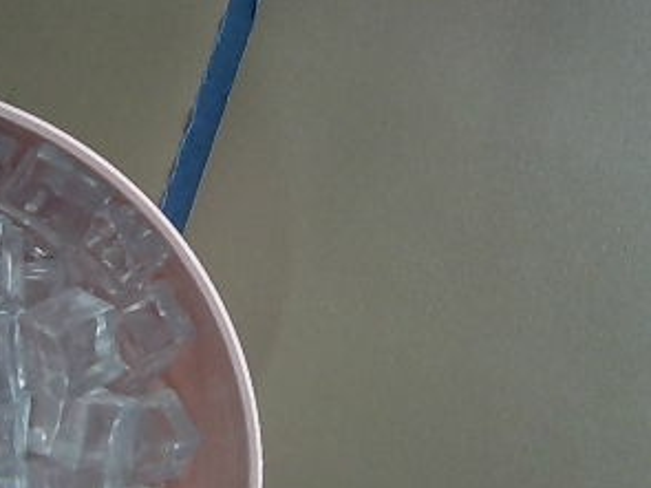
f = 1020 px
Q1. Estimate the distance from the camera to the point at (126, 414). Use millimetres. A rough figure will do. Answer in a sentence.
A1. The z-distance from the camera to the point at (126, 414) is 300 mm.

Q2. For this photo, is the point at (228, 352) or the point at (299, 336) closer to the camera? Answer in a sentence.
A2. In this photo, of the point at (228, 352) and the point at (299, 336), the one closer to the camera is the point at (228, 352).

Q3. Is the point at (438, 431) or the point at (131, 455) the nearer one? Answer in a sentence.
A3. From the camera's viewpoint, the closer of the point at (438, 431) and the point at (131, 455) is the point at (131, 455).

